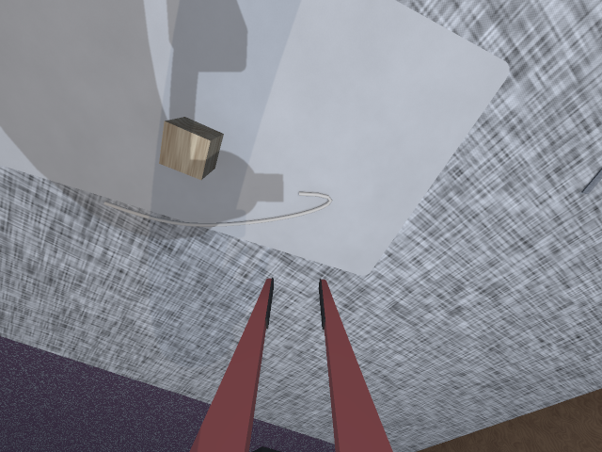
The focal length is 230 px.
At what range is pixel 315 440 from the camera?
217.7cm

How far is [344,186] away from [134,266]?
0.296 metres

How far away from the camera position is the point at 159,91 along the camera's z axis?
204 millimetres

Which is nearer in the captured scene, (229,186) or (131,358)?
(229,186)

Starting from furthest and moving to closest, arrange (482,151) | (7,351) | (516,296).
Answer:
1. (7,351)
2. (516,296)
3. (482,151)

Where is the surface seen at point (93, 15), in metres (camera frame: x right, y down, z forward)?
(-0.163, -0.165, 0.178)

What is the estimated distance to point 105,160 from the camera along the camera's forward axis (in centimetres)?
23.5

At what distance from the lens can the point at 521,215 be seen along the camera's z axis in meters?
0.264

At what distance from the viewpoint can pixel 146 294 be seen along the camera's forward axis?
335 mm

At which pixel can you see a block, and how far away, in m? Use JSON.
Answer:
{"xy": [190, 147], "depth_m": 0.192}

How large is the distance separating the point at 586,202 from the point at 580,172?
1.73 inches

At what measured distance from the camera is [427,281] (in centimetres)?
31.7

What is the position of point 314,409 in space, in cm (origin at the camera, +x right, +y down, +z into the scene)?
(3.1, 41.6, 51.7)

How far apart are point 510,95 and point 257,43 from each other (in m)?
0.226

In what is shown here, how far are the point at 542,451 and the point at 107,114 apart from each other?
3.062 feet

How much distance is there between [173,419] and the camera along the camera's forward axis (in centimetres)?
197.1

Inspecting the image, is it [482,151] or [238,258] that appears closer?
[482,151]

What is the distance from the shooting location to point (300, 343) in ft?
1.286
